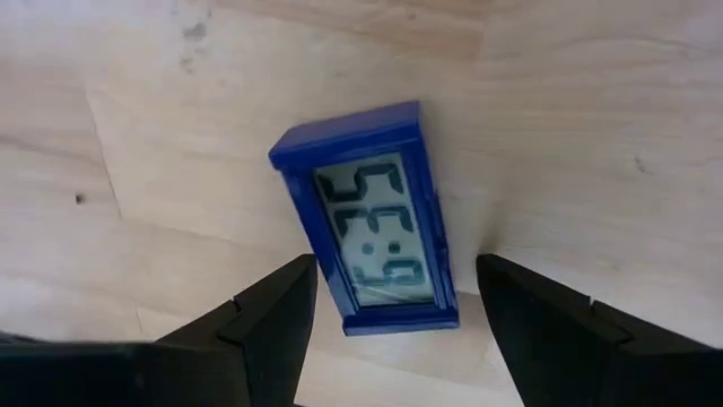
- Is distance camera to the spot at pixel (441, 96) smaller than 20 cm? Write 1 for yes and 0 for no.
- 1
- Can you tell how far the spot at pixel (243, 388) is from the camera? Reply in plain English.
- Relative to the camera, the spot at pixel (243, 388) sits at a depth of 5.6 cm.
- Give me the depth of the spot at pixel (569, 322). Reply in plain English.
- The spot at pixel (569, 322) appears at a camera distance of 6.5 cm.
